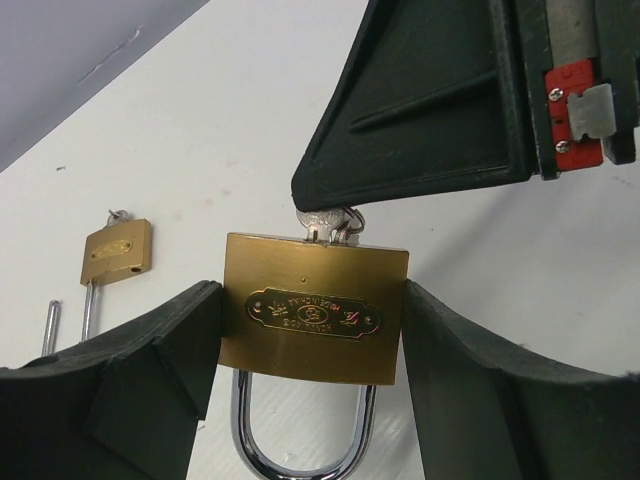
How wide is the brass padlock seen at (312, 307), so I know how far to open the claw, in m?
0.061 meters.
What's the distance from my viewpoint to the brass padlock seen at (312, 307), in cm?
13.4 centimeters.
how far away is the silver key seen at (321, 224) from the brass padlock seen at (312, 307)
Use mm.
30 millimeters.
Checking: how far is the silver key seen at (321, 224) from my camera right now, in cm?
14.1 centimeters.
